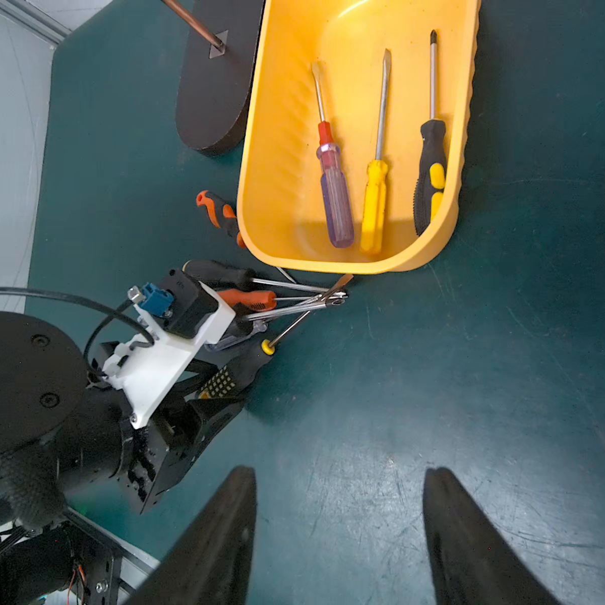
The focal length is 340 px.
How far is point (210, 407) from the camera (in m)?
0.275
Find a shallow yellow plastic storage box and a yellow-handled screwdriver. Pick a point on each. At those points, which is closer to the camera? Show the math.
Shallow yellow plastic storage box: at (340, 34), depth ~ 31.4 cm
Yellow-handled screwdriver: at (373, 215), depth ~ 26.3 cm
Compare the depths: 26.3 < 31.4
Closer to the camera: yellow-handled screwdriver
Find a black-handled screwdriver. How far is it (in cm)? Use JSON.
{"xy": [430, 183], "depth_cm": 23.6}
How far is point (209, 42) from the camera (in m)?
0.371
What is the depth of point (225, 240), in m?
0.366
